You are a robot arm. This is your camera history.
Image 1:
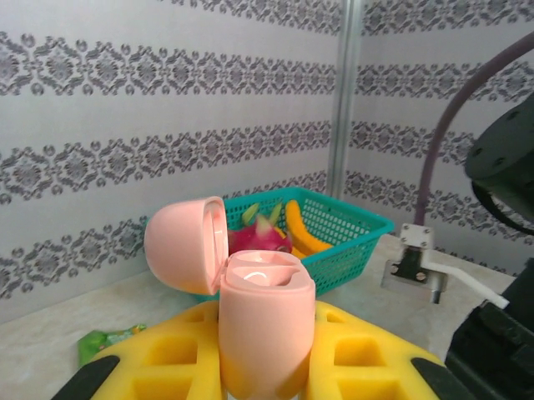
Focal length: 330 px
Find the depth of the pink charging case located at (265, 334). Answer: Approximately 6.7 centimeters.
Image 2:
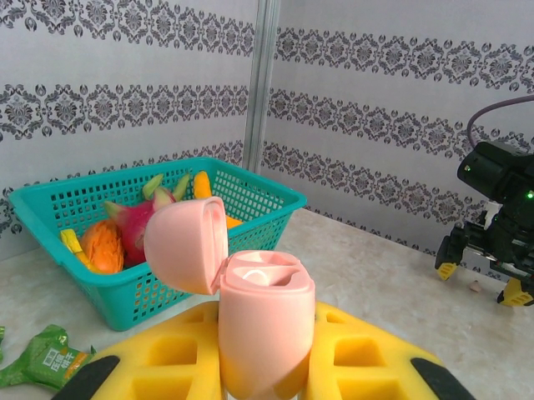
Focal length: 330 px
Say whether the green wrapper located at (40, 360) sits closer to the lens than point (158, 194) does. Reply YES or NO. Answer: YES
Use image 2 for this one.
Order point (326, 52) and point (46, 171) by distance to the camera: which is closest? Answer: The closer one is point (46, 171).
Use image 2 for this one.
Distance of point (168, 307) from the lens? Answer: About 41.4 centimeters.
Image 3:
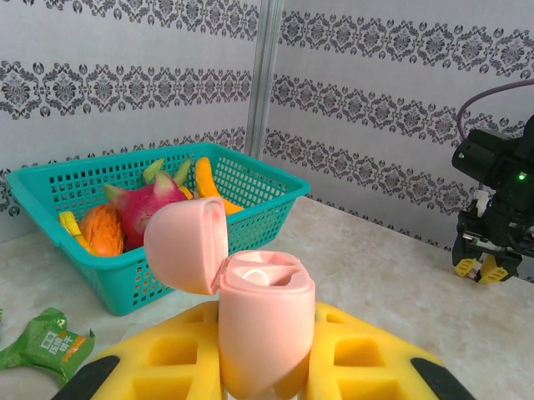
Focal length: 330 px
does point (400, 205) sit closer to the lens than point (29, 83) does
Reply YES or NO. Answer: NO
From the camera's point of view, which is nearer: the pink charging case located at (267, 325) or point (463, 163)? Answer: The pink charging case located at (267, 325) is in front.
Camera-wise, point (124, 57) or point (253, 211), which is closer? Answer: Point (253, 211) sits closer.
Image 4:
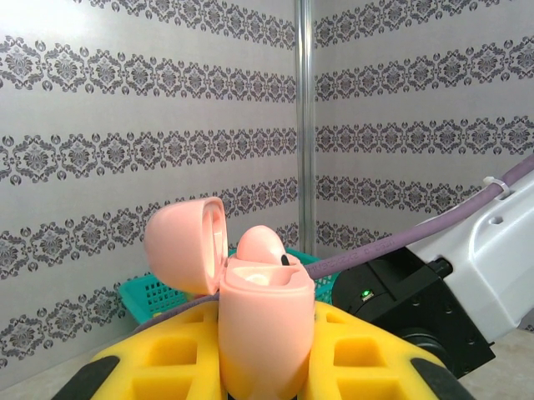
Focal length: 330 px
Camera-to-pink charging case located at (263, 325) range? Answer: The pink charging case located at (263, 325) sits about 6.1 centimeters away.
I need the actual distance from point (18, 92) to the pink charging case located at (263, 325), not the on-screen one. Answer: Best guess: 56.1 centimeters.
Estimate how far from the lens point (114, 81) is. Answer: Approximately 55.5 centimeters.
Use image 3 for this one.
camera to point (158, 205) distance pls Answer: Depth: 41.7 centimeters.
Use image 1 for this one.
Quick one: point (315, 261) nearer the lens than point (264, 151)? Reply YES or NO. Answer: YES
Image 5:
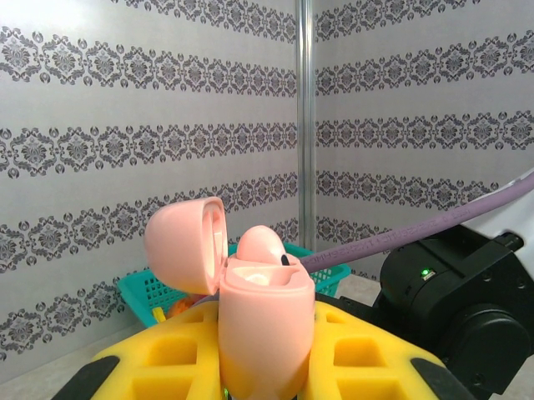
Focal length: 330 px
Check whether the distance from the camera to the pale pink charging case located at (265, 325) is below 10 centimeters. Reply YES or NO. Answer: YES
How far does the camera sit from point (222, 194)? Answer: Estimated at 74.8 centimeters.
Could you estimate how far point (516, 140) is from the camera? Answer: Close to 59.8 centimeters.
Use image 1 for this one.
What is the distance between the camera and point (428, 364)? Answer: Its depth is about 6.6 centimeters.
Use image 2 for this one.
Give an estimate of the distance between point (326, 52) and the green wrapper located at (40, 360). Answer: That's roughly 71.1 centimeters.
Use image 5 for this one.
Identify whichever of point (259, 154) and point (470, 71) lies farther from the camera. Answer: Point (259, 154) is more distant.
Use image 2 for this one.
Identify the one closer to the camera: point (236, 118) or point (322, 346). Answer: Point (322, 346), I think.
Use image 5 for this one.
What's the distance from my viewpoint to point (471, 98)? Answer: I'd say 63.4 centimeters.
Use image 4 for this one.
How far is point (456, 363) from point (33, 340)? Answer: I get 58.6 centimeters.
